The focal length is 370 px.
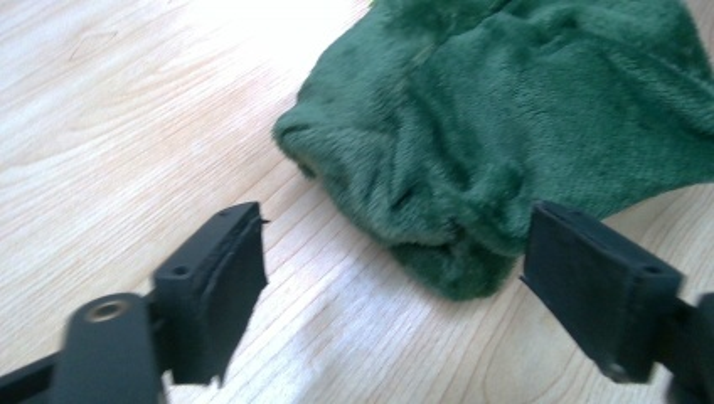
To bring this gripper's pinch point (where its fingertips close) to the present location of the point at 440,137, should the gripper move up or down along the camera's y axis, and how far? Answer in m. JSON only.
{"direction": "up", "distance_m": 0.029}

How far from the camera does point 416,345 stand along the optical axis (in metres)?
0.136

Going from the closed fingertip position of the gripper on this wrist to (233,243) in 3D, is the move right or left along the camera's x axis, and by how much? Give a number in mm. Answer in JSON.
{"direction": "left", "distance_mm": 37}

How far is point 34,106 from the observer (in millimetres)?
202

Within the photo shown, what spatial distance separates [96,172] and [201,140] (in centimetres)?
5.3

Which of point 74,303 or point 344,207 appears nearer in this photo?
point 344,207

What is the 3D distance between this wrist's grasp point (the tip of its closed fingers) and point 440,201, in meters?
0.019

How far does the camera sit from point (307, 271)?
0.152 metres

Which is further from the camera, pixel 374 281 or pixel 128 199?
pixel 128 199

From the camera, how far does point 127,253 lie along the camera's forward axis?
0.160 m

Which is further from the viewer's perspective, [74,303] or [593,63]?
[74,303]

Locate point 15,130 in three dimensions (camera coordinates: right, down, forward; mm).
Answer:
(-184, -39, 196)

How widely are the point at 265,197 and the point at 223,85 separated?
77 mm

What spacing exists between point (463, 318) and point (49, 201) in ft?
0.648

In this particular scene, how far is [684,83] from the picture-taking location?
111mm

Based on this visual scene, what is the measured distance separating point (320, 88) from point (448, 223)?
0.068m

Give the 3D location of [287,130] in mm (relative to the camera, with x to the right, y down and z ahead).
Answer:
(-25, -26, 131)

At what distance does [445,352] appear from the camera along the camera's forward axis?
13.5cm

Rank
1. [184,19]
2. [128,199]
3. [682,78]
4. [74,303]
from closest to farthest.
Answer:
[682,78]
[74,303]
[128,199]
[184,19]

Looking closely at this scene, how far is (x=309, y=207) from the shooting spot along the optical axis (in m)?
0.165

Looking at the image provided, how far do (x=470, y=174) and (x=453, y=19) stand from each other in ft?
0.197

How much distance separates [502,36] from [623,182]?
0.203ft

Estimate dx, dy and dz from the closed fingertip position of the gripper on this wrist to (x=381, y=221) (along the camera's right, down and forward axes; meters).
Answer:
(-0.002, -0.001, 0.006)

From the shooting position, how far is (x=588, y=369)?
12.9cm

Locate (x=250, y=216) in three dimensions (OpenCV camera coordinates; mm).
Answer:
(-27, 4, 93)

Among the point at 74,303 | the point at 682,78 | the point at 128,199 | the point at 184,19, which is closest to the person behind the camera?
the point at 682,78

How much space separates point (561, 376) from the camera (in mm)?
129
